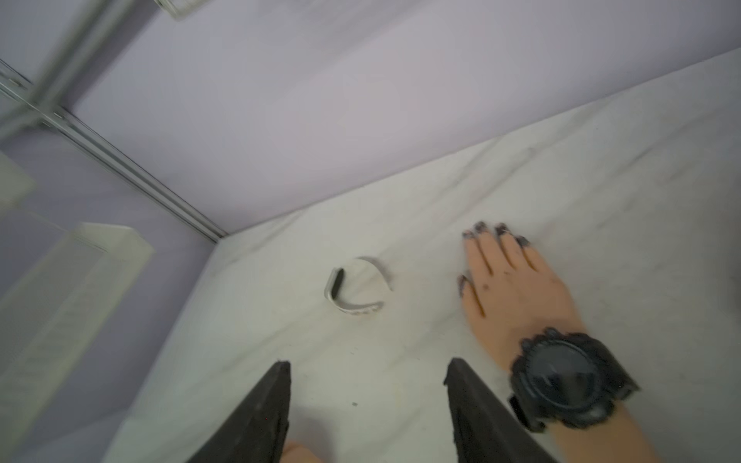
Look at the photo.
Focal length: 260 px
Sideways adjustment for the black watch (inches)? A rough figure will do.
right: 5 inches
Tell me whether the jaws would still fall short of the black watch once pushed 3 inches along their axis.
no
